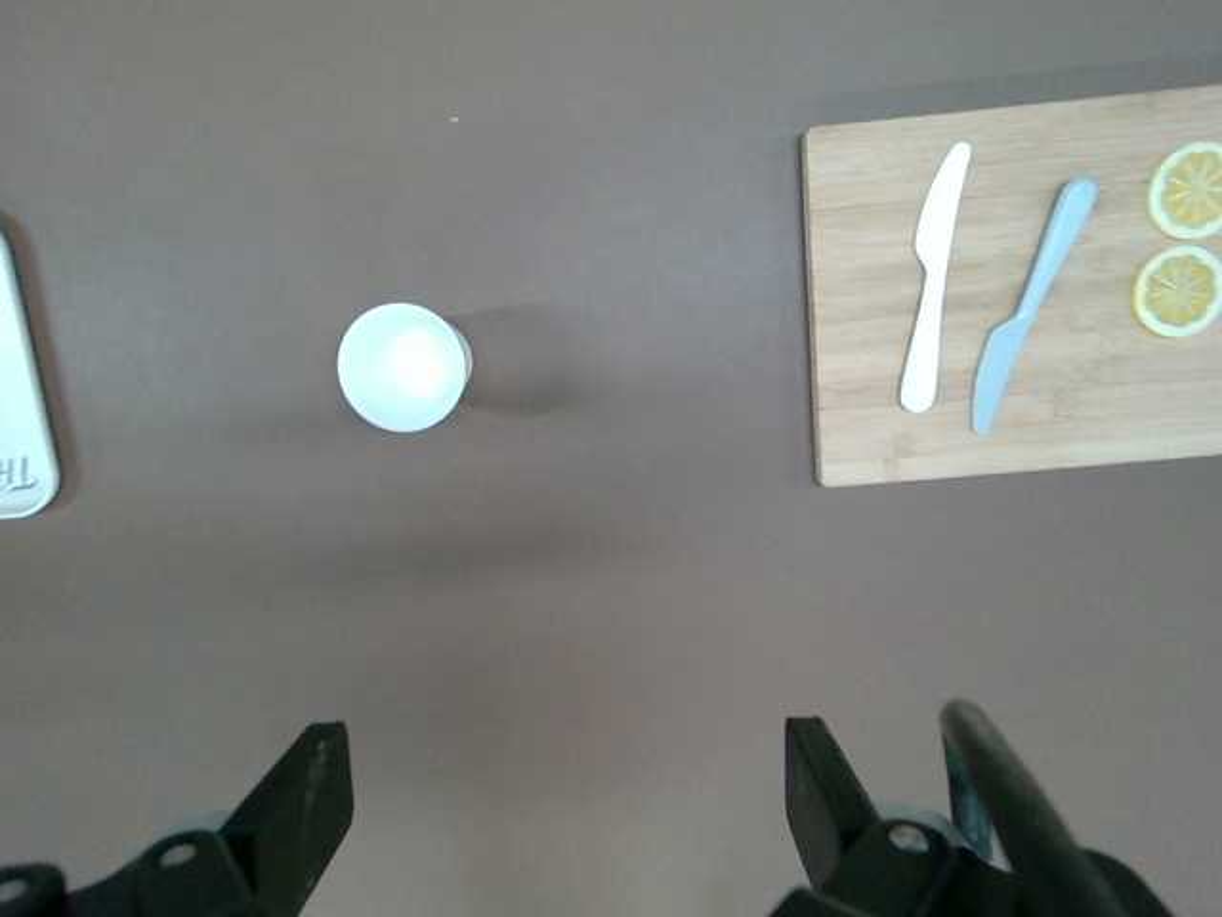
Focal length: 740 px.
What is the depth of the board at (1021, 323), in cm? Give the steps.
Real span ≈ 24.3 cm
Edge pixels: (1004, 108), (1034, 470)
Span in pixels = √((1034 − 1004)² + (470 − 108)²) = 363 px
Distance = focal length × real span / span in pixels = 740 × 24.3 / 363 = 49.5 cm
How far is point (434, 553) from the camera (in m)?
0.548
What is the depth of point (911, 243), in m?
0.490
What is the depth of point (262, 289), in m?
0.514
